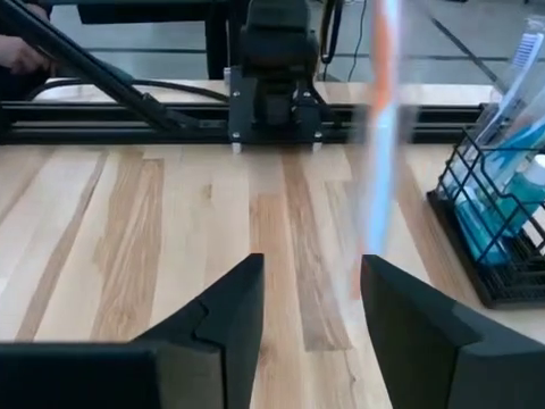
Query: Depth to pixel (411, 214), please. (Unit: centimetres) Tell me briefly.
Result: Roughly 42.1 cm from the viewpoint.
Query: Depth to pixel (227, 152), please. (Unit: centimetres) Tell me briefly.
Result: Roughly 48.6 cm from the viewpoint.
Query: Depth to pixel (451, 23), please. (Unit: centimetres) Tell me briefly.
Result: Roughly 336.6 cm from the viewpoint.
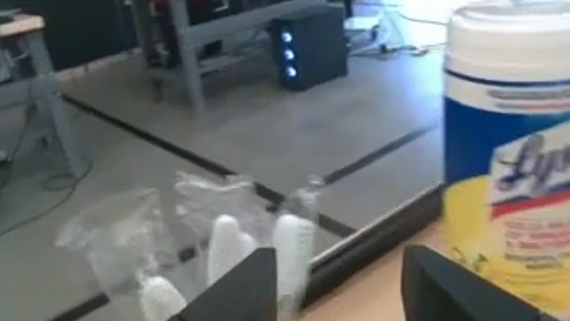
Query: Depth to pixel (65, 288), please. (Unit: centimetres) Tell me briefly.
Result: Roughly 203.7 cm from the viewpoint.
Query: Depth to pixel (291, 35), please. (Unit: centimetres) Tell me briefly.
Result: Roughly 375.9 cm from the viewpoint.
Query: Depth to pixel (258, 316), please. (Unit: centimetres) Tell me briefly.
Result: Roughly 7.7 cm from the viewpoint.
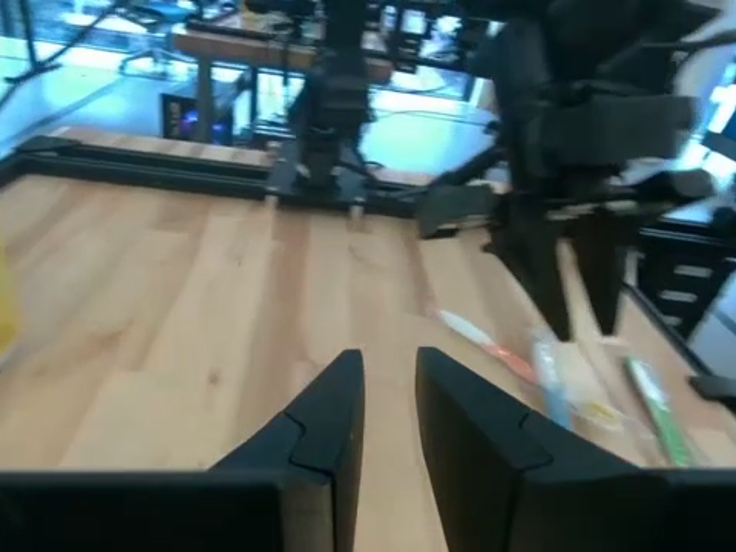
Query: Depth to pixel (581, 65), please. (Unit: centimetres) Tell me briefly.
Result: Roughly 30.2 cm from the viewpoint.
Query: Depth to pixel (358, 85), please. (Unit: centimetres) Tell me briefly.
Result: Roughly 56.3 cm from the viewpoint.
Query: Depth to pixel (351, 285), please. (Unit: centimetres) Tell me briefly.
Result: Roughly 49.4 cm from the viewpoint.
